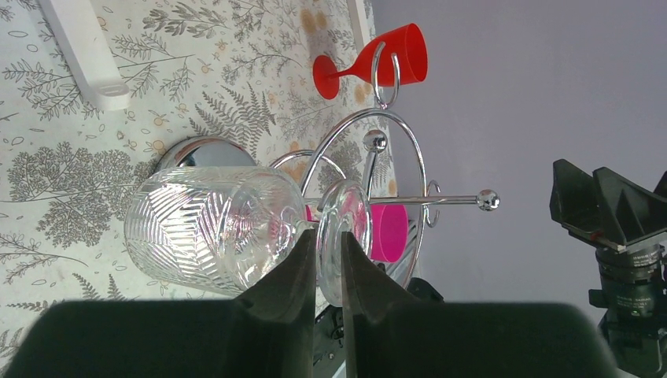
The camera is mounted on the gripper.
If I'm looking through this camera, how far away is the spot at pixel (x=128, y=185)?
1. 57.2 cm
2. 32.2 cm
2
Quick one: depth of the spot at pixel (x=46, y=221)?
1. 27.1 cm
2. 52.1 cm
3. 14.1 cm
1
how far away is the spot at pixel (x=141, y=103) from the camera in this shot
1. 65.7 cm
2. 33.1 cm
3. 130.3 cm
2
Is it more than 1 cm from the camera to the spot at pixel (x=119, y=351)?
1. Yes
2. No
1
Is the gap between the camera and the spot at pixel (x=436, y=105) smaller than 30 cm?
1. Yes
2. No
2
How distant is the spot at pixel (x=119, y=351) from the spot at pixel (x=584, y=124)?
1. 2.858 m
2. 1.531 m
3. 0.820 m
3
